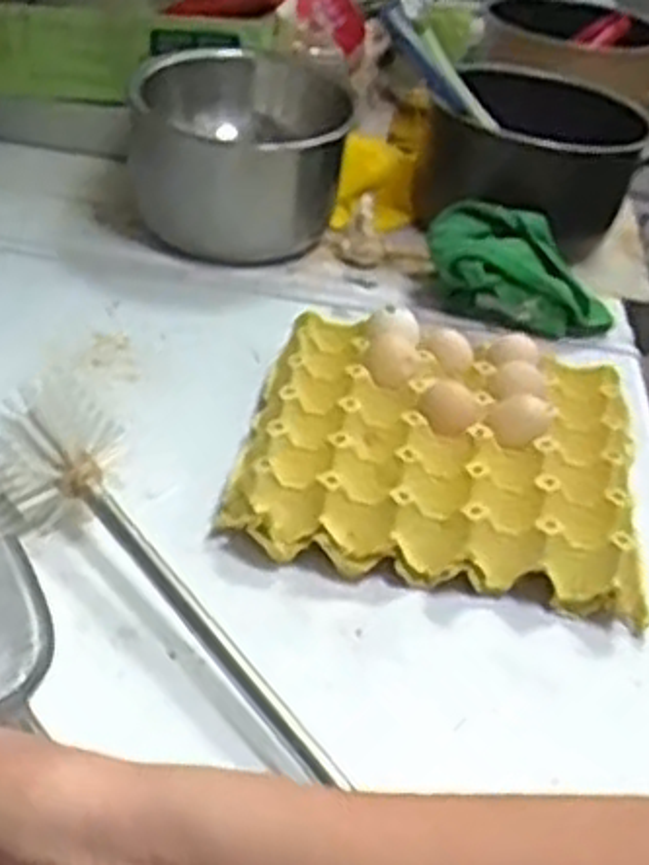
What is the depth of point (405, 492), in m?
0.88
